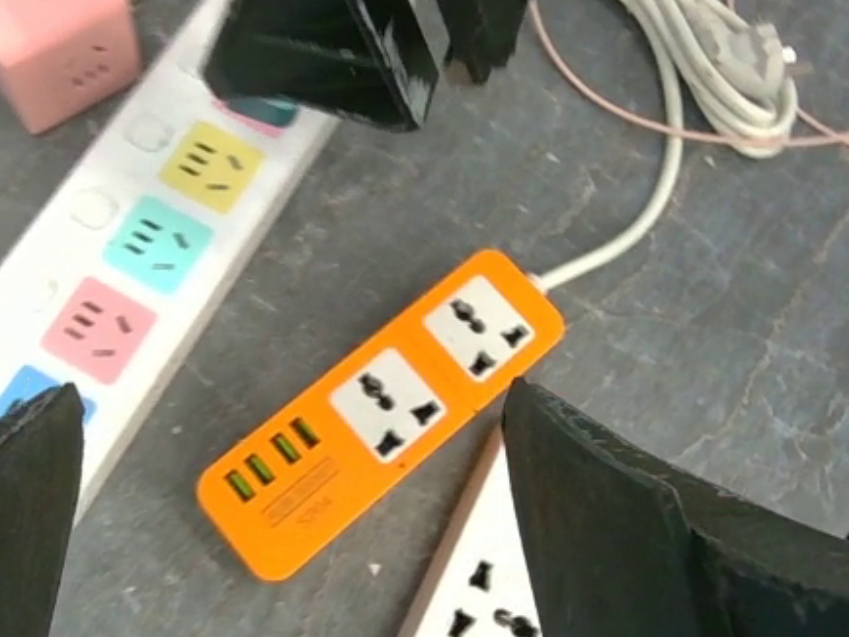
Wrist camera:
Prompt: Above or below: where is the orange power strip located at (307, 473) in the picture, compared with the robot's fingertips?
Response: Below.

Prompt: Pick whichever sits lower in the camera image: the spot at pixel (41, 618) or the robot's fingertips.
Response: The spot at pixel (41, 618).

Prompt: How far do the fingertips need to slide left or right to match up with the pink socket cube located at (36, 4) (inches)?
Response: 4.2in left.

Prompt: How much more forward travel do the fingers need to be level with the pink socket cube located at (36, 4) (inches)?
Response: Around 9.1in.

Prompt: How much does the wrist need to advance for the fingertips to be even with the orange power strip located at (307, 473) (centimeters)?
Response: Around 7.0cm.

